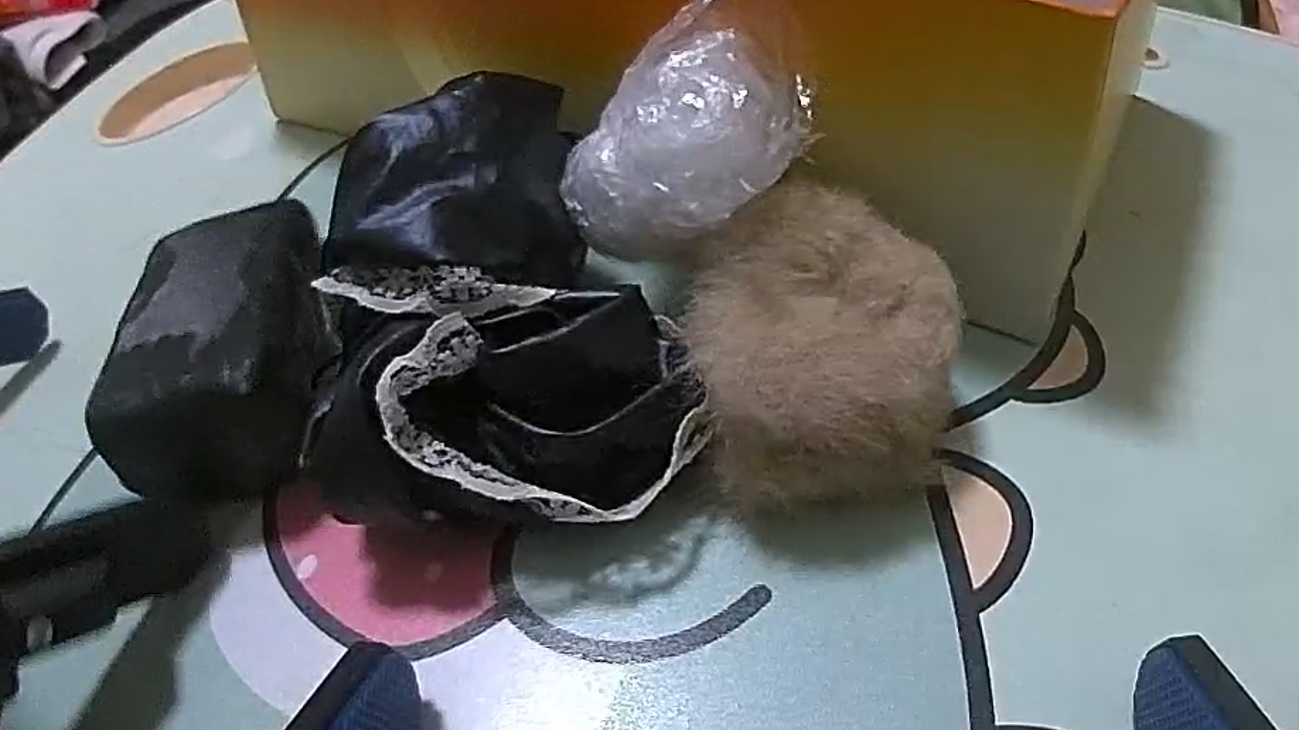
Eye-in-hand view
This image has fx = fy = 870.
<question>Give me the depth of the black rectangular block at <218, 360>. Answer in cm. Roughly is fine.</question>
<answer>12cm</answer>
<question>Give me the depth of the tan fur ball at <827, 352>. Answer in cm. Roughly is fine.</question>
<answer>13cm</answer>
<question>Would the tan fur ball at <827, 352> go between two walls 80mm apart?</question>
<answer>Yep</answer>
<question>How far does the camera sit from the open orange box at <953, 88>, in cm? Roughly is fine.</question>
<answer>13cm</answer>
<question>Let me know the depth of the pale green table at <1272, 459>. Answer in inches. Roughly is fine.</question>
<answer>6in</answer>
